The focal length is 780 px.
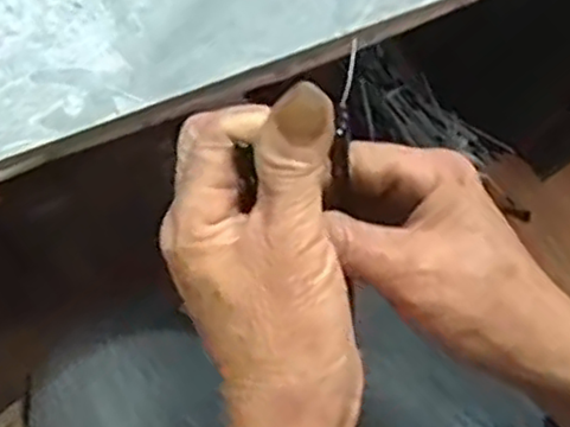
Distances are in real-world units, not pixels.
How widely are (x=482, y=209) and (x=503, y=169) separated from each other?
1.032m

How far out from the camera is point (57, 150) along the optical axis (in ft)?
1.296

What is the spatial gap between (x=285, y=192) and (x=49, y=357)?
0.865 m

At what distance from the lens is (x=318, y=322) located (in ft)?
0.866

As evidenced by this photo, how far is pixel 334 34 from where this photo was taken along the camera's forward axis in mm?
431

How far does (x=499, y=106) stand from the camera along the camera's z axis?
137.9 cm

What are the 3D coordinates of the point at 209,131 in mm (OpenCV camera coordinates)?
(-27, -30, 282)

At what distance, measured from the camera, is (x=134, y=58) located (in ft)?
1.343

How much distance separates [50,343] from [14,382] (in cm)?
6.8

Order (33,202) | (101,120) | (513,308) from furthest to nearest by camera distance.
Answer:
(33,202), (101,120), (513,308)

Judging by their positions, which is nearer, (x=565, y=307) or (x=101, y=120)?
(x=565, y=307)

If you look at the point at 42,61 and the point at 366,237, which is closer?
the point at 366,237

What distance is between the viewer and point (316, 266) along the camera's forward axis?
26.3 cm

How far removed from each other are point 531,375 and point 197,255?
13.9 cm

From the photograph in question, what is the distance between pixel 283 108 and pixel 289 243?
0.045m

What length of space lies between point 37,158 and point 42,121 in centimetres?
1.9

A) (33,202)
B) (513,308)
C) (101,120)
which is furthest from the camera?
(33,202)

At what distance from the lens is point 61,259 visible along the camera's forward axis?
1038 millimetres

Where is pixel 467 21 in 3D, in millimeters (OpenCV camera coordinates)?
(304, -321, 1289)

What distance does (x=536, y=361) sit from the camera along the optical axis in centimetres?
30.7

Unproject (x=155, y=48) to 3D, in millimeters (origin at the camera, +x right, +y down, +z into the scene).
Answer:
(-70, -90, 414)

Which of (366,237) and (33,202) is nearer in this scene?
(366,237)

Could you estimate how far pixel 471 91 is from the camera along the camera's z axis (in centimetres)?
140.4
